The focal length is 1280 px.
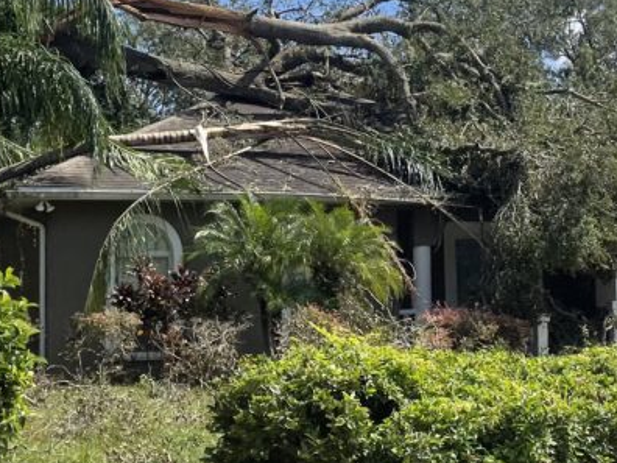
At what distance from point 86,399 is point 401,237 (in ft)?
27.3

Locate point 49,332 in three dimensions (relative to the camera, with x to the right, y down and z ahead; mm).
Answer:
(-3319, 1300, 16761)

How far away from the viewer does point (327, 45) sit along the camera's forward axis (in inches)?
886

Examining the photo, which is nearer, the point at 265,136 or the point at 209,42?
the point at 265,136

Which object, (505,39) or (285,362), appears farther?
(505,39)

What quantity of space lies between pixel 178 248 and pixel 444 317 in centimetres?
371

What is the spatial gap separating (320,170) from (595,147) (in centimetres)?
423

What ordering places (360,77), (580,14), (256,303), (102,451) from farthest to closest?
(580,14) > (360,77) > (256,303) > (102,451)

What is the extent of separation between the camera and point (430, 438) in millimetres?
5812

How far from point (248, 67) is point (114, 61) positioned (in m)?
7.56

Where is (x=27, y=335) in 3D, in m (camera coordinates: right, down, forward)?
(-1.50, 0.56, 6.98)

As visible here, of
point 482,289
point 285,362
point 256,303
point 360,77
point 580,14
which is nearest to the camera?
point 285,362

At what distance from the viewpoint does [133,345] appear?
581 inches

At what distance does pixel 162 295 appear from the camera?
1486cm

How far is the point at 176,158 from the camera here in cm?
1628

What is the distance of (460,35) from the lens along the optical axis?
69.6ft

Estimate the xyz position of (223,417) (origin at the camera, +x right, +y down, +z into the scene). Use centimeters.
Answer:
(-44, 97, 678)

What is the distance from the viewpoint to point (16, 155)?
14189 mm

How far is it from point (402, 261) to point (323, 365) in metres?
11.7

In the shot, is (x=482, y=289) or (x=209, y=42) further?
(x=209, y=42)

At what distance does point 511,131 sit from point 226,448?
1206 centimetres

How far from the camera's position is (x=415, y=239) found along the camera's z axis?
18704 mm

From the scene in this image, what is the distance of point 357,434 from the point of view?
19.9 feet
